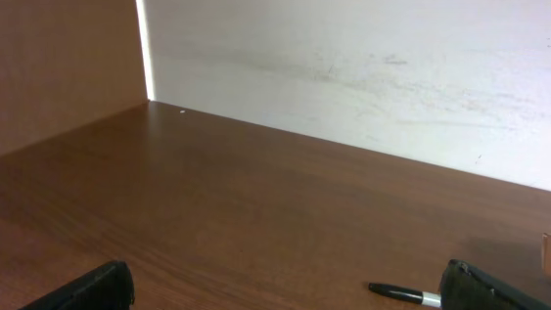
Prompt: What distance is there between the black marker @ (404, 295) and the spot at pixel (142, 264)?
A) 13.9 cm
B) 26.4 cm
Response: B

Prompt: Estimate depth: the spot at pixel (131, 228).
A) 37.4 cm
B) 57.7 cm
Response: A

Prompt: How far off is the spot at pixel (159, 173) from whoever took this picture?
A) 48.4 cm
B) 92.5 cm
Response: A

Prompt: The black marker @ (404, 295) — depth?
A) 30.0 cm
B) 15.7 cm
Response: A

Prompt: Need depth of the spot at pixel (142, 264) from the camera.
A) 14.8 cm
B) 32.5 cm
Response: B

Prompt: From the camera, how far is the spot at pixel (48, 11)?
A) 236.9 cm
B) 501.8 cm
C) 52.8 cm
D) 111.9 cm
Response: C

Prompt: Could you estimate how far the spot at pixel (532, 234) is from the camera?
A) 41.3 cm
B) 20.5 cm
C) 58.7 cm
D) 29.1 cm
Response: A

